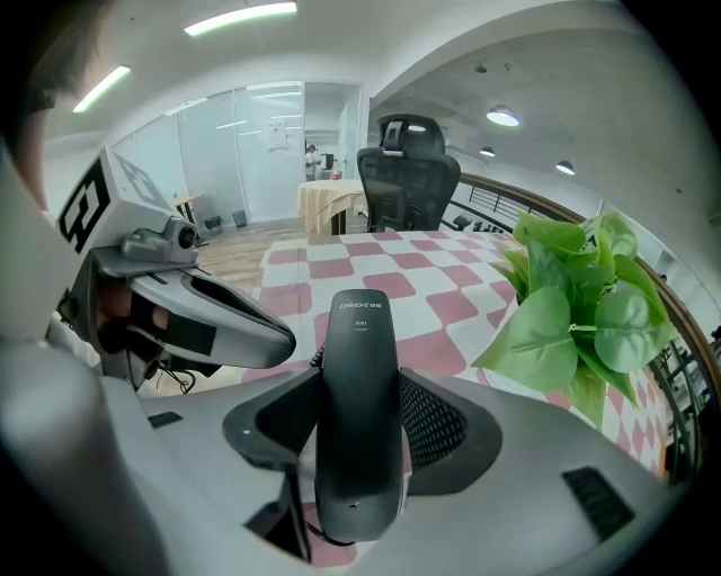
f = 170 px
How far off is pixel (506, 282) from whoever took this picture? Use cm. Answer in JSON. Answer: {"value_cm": 32.4}
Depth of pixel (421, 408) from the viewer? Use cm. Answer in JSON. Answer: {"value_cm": 6.7}
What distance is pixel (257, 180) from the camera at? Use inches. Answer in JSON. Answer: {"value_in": 90.6}
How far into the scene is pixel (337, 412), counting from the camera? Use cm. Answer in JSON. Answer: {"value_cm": 8.6}
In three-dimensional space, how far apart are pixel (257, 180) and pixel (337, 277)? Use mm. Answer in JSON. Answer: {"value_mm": 3141}
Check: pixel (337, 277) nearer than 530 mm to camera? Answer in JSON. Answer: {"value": true}
